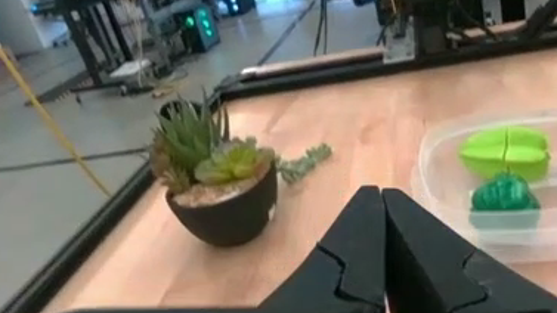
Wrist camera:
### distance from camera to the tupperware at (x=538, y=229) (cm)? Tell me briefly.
Approximately 30.2 centimeters.

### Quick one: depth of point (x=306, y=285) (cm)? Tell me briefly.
Roughly 6.5 centimeters.

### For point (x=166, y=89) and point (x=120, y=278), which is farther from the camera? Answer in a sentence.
It would be point (x=166, y=89).

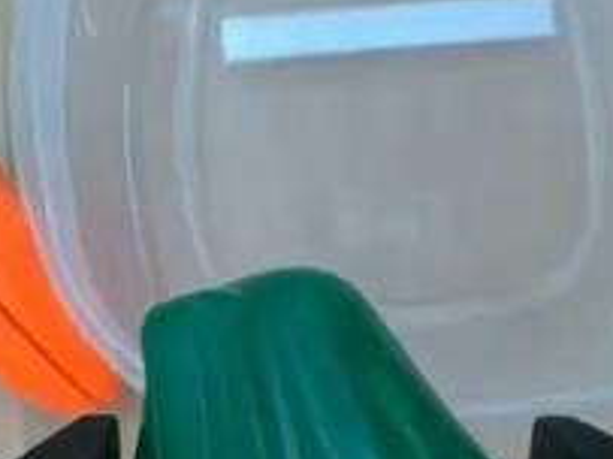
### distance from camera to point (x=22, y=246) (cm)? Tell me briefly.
Approximately 21.7 centimeters.

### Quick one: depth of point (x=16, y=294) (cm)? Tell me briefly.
Roughly 21.4 centimeters.

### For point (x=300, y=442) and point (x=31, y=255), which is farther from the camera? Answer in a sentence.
It would be point (x=31, y=255).

